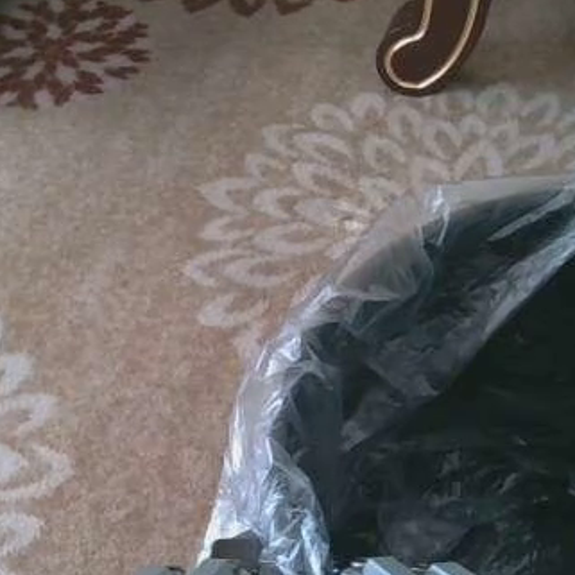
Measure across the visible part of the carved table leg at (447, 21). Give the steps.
Physical size ≈ 7.3 cm
Edge pixels: (407, 4), (478, 34)
Size in the image = √((478 - 407)² + (34 - 4)²) = 77 px
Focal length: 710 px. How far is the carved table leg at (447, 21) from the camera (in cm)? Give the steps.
Distance = focal length × physical size / size in the image = 710 × 7.3 / 77 = 67.3 cm
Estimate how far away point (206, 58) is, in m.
0.77
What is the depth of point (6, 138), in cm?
71.0
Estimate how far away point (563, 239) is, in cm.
25.4
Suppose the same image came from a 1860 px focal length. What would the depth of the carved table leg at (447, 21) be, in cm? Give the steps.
Distance = focal length × physical size / size in the image = 1860 × 7.3 / 77 = 176.3 cm
